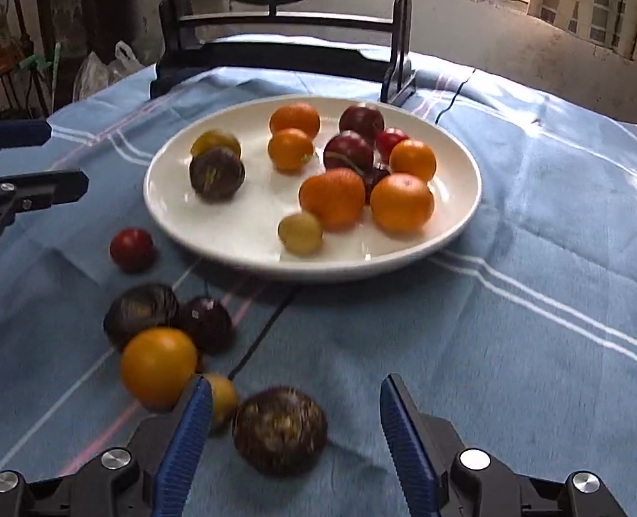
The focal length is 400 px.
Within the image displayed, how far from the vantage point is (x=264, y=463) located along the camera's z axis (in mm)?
146

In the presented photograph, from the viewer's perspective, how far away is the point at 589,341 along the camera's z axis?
0.205 m

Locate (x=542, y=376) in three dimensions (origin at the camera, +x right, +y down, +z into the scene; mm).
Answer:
(127, 64, 190)

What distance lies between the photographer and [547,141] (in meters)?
0.408

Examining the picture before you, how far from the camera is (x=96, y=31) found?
1219 mm

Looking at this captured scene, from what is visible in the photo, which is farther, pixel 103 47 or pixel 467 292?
pixel 103 47

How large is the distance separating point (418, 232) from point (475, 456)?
0.670 feet

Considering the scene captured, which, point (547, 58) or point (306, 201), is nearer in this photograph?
point (306, 201)

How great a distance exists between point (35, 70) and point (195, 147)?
2.069 meters

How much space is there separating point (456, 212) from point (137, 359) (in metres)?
0.214

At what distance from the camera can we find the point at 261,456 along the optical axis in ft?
0.480

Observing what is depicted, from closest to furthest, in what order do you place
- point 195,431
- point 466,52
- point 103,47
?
point 195,431 → point 466,52 → point 103,47

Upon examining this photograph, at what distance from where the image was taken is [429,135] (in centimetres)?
33.7

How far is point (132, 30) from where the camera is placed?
53.42 inches

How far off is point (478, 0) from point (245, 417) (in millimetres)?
1128

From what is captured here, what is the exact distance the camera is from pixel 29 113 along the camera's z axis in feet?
6.485

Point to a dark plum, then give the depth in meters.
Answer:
(206, 325), 0.195 meters

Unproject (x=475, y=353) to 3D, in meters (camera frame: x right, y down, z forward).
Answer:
(0.088, 0.052, 0.204)

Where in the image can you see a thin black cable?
(247, 354)

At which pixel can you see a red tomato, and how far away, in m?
[132, 249], 0.242 m

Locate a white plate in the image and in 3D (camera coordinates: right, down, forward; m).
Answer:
[450, 225], at (0.083, -0.021, 0.240)
